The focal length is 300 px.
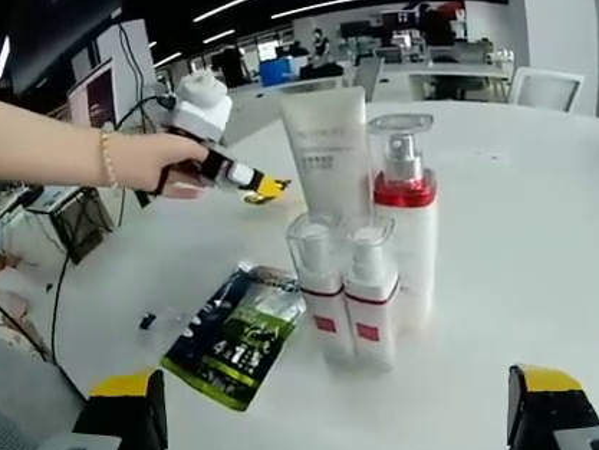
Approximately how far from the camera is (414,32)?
393.6cm

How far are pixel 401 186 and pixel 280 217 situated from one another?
28.9 cm

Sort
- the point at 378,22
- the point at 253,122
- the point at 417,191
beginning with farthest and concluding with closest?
the point at 378,22, the point at 253,122, the point at 417,191

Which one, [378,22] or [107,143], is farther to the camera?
[378,22]

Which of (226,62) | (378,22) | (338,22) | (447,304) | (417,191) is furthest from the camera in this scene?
(338,22)

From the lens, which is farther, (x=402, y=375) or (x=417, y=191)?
(x=402, y=375)

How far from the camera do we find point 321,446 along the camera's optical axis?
16.5cm

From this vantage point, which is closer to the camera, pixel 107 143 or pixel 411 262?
pixel 411 262

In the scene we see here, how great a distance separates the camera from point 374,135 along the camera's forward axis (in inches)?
6.77

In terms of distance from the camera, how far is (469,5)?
386.6 centimetres

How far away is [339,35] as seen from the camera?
488.0cm

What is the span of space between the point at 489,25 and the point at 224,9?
4.756m

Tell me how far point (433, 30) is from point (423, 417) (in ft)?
14.514

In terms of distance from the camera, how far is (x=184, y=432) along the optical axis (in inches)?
7.47

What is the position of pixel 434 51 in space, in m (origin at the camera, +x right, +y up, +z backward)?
(1.545, 2.126, -2.950)

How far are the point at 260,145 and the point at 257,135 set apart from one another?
141 millimetres

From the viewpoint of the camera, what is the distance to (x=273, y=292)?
0.306m

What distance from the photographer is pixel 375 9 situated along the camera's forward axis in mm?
4452

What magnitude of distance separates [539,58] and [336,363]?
284.2cm

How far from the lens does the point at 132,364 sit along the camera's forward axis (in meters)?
0.260

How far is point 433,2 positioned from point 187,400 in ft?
20.717

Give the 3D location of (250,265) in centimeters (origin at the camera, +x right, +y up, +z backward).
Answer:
(-5.9, -4.8, -35.8)

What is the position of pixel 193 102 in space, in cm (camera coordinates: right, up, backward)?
(-12.1, 13.6, -30.6)
